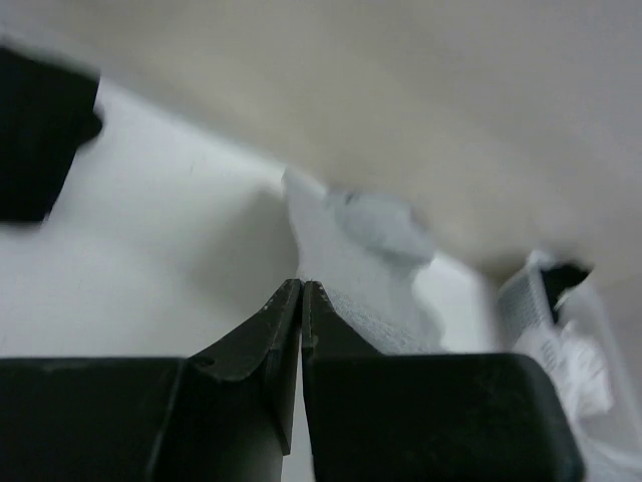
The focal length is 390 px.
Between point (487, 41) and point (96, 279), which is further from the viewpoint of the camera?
point (487, 41)

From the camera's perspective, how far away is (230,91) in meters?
0.527

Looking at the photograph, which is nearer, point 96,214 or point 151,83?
point 96,214

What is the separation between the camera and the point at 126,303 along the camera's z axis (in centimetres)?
40.4

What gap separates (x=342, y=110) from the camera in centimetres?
53.1

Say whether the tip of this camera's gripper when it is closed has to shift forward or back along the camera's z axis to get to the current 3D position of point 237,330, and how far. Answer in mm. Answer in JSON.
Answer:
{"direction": "back", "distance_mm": 55}

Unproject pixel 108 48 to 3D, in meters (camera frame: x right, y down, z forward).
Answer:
(-0.263, -0.254, 0.497)

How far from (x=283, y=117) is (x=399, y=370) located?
1.830 feet

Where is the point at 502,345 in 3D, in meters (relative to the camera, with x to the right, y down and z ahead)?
(0.360, 0.189, 0.741)

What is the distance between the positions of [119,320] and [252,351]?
365 millimetres

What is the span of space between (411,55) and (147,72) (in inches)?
13.50

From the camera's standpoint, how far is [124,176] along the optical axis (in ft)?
1.525

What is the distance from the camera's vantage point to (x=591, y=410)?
0.724 metres

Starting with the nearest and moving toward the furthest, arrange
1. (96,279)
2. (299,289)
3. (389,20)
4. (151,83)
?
1. (299,289)
2. (96,279)
3. (389,20)
4. (151,83)

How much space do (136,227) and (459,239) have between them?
564mm

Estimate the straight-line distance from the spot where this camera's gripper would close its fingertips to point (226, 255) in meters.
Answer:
0.361

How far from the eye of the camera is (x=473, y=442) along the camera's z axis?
0.096 ft

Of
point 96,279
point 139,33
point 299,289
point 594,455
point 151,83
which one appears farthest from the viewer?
point 594,455

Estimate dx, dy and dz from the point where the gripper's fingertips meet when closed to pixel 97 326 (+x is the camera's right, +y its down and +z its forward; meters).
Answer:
(-0.206, 0.062, 0.230)

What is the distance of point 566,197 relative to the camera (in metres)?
0.613

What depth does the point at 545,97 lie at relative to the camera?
47.6 centimetres

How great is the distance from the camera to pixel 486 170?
58.8 cm

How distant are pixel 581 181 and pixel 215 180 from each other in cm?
54.0

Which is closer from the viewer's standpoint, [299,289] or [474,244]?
[299,289]

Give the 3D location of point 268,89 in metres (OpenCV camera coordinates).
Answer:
(-0.060, -0.208, 0.518)

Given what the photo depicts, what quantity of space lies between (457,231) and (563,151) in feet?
0.744

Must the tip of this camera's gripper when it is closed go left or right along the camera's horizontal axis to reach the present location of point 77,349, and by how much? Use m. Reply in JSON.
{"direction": "left", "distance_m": 0.215}
